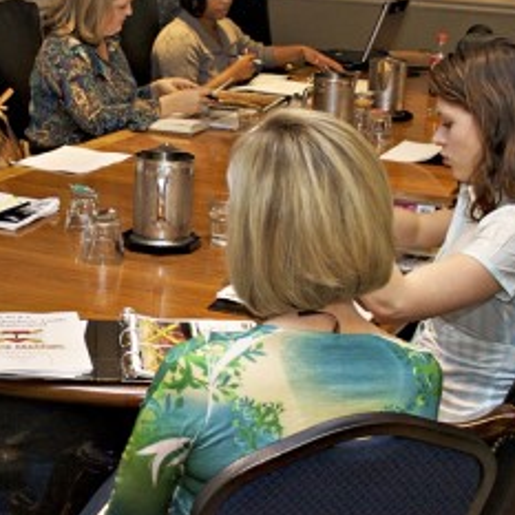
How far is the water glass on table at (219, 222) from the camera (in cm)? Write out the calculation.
Endpoints: (218, 198), (218, 246)
True span: about 9.5 cm
Span in pixels = 246 - 198 = 48 px
Focal length: about 1580 px
Distance from the camera = focal length * true span / span in pixels = 1580 * 9.5 / 48 = 312.7 cm
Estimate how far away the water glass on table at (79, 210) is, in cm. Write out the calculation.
Endpoints: (85, 184), (79, 231)
True span: about 9.5 cm
Span in pixels = sqrt((85 - 79)^2 + (231 - 184)^2) = 47 px
Distance from the camera = focal length * true span / span in pixels = 1580 * 9.5 / 47 = 319.4 cm
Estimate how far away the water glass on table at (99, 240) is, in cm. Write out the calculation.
Endpoints: (102, 209), (102, 265)
True span: about 10.6 cm
Span in pixels = 265 - 209 = 56 px
Distance from the camera = focal length * true span / span in pixels = 1580 * 10.6 / 56 = 299.1 cm
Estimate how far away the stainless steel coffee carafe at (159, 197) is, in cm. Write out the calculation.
Endpoints: (163, 144), (163, 250)
True span: about 20.5 cm
Span in pixels = 250 - 144 = 106 px
Distance from the camera = focal length * true span / span in pixels = 1580 * 20.5 / 106 = 305.6 cm
